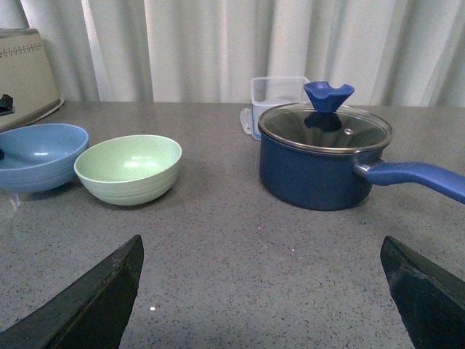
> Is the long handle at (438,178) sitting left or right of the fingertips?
right
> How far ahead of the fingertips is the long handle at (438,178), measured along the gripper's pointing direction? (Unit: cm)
roughly 14 centimeters
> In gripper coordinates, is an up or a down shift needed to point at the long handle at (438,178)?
down
